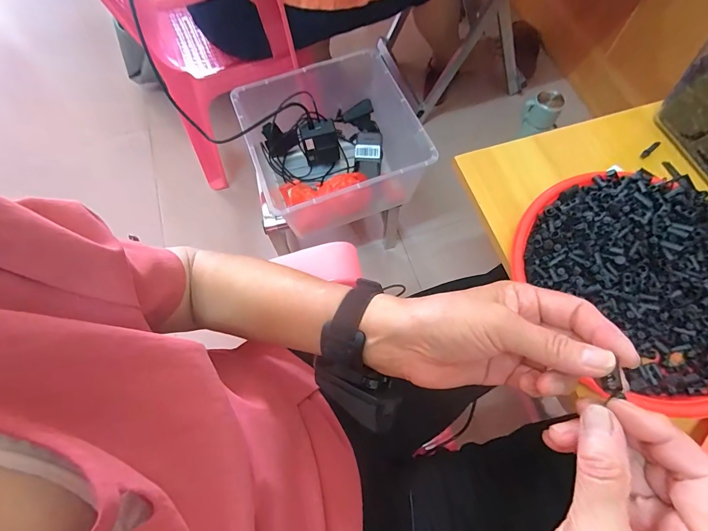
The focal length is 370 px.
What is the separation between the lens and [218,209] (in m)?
1.088

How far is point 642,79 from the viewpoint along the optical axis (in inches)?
39.88

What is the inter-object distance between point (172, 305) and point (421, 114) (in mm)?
982

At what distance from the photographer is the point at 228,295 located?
0.297 m

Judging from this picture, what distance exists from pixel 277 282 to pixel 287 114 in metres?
0.539

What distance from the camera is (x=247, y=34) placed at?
0.747 m

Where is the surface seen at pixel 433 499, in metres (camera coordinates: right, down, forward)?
(0.085, 0.252, 0.388)

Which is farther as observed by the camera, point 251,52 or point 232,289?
point 251,52

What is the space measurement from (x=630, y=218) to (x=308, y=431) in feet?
1.206

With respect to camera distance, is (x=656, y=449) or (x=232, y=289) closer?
(x=656, y=449)

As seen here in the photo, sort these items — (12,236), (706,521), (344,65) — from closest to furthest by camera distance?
1. (706,521)
2. (12,236)
3. (344,65)

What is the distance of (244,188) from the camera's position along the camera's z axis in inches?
40.19

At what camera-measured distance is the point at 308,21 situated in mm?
753

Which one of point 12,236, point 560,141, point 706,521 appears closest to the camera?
point 706,521

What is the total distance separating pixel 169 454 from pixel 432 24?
1086 millimetres

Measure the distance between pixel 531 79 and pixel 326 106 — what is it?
0.752 m

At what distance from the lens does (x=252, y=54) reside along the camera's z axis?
31.65 inches

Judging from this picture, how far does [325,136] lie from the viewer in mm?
741

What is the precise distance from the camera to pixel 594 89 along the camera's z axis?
1.098 m

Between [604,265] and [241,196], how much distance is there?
908 millimetres

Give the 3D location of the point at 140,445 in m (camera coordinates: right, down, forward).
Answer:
(-0.120, 0.101, 0.204)

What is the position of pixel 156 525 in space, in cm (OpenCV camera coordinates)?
(-9.6, 12.7, 17.7)

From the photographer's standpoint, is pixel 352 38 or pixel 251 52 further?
pixel 352 38
